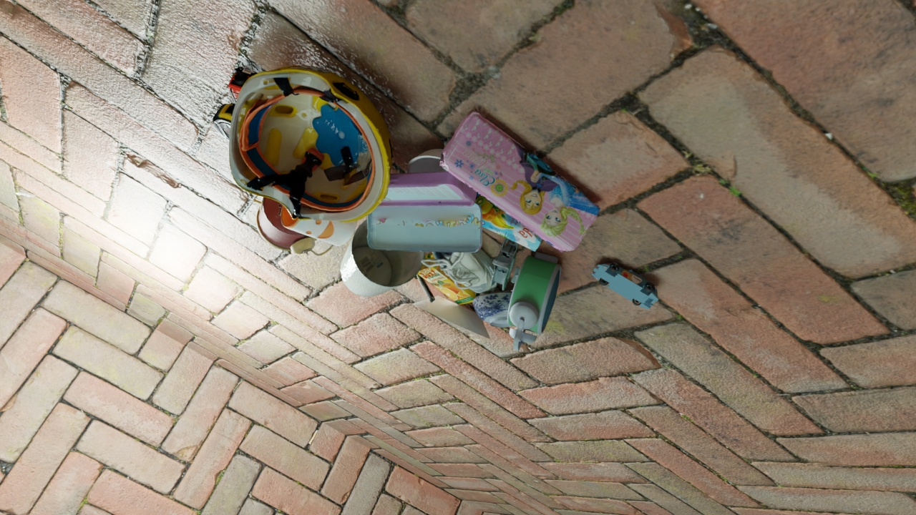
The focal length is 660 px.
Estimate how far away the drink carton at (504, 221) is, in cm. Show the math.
Edge pixels: (476, 202), (539, 247)
Actual size ≈ 12.0 cm
Size in pixels = √((539 - 476)² + (247 - 202)²) = 77 px
Distance = focal length × actual size / size in pixels = 660 × 12.0 / 77 = 102.9 cm
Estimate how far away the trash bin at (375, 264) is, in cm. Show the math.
Edge pixels: (350, 241), (415, 277)
Actual size ≈ 13.8 cm
Size in pixels = √((415 - 350)² + (277 - 241)²) = 74 px
Distance = focal length × actual size / size in pixels = 660 × 13.8 / 74 = 123.1 cm
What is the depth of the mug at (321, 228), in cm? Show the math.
Edge pixels: (280, 215), (356, 229)
Actual size ≈ 13.4 cm
Size in pixels = √((356 - 280)² + (229 - 215)²) = 77 px
Distance = focal length × actual size / size in pixels = 660 × 13.4 / 77 = 114.9 cm
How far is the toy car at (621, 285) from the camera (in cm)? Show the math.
Edge pixels: (597, 264), (656, 301)
Actual size ≈ 11.1 cm
Size in pixels = √((656 - 597)² + (301 - 264)²) = 70 px
Distance = focal length × actual size / size in pixels = 660 × 11.1 / 70 = 104.7 cm
